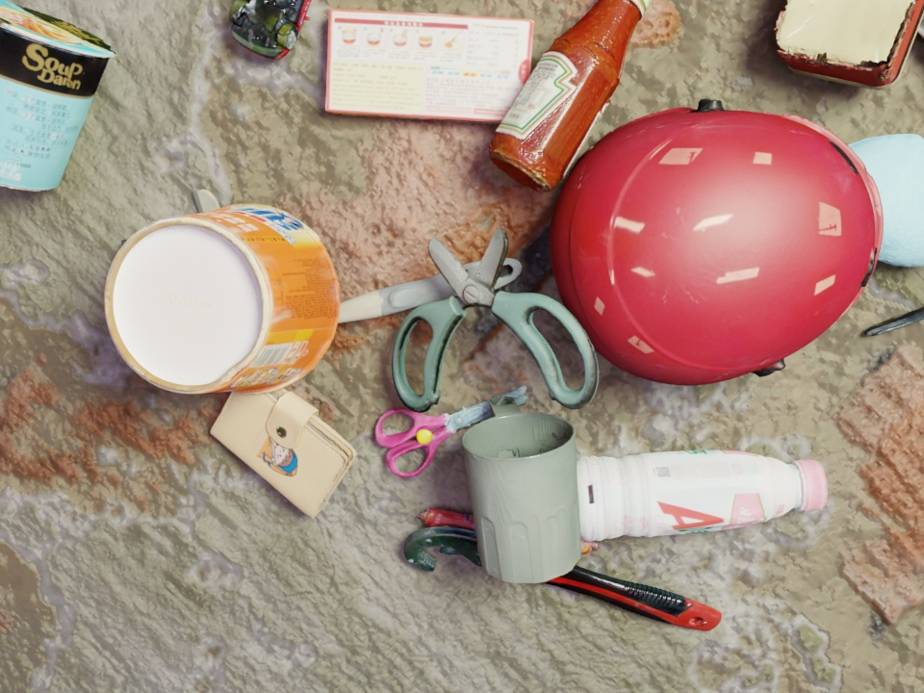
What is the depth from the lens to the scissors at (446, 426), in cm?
73.4
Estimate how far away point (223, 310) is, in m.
0.59
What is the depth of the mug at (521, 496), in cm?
67.9
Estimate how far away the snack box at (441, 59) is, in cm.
67.9
